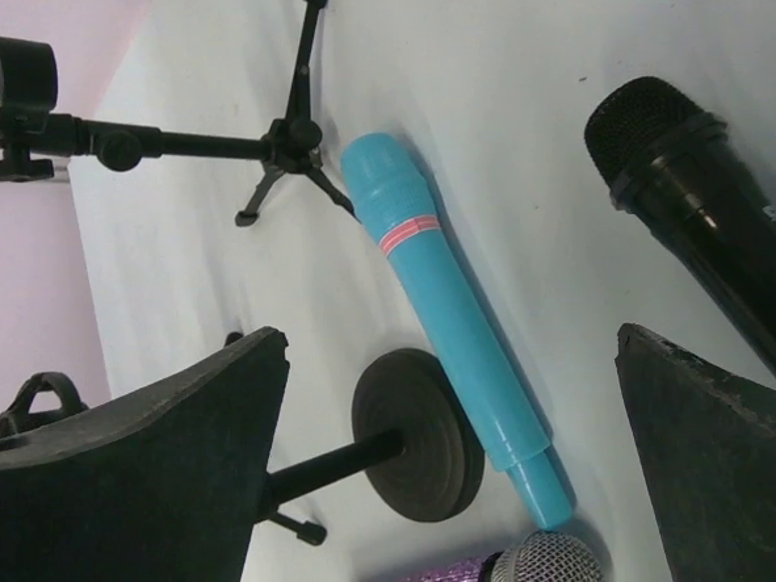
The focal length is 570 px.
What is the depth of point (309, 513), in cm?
46.8
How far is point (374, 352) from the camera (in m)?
0.39
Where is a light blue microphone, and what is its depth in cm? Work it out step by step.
Position in the image: (389, 191)
Opposite edges: (358, 138), (566, 520)
Apparent size = sqrt((566 - 358)^2 + (520 - 138)^2) = 435 px
Physical size ≈ 23.2 cm
Distance from the camera = focal length * physical size / apparent size = 570 * 23.2 / 435 = 30.4 cm
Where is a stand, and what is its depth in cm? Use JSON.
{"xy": [29, 129], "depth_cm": 26.8}
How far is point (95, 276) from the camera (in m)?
0.82
